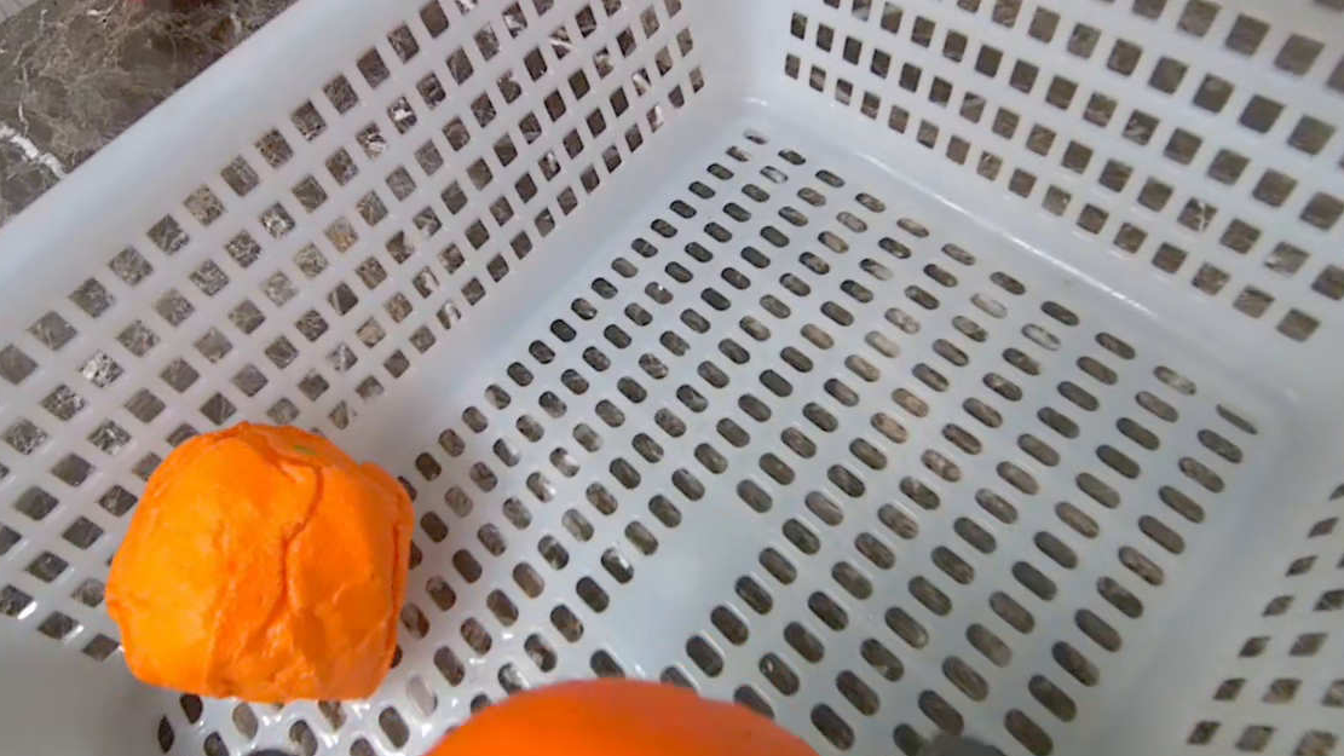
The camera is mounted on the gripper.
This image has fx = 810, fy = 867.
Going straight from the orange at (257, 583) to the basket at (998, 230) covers 220 mm.
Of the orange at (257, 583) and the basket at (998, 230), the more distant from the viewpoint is the basket.
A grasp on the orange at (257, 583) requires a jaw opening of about 62 mm.
